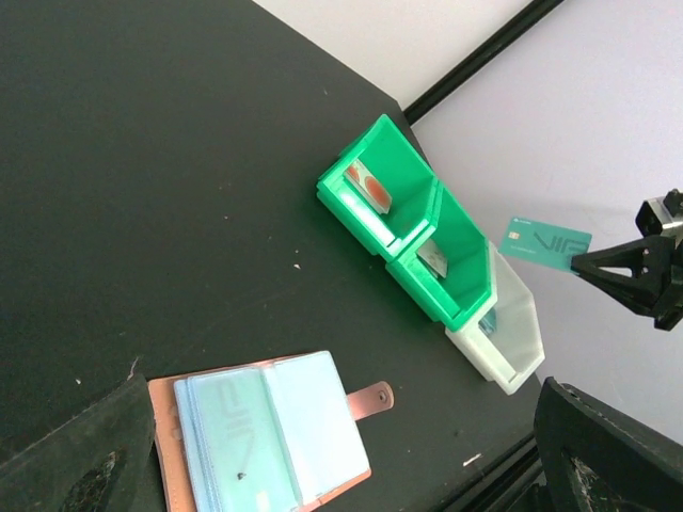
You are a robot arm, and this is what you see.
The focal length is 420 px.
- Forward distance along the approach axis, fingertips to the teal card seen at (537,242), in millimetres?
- about 350 mm
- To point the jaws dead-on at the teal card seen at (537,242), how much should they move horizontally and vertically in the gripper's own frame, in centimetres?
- right 20.7 cm, down 11.0 cm
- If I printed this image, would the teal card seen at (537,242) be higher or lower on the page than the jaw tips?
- higher
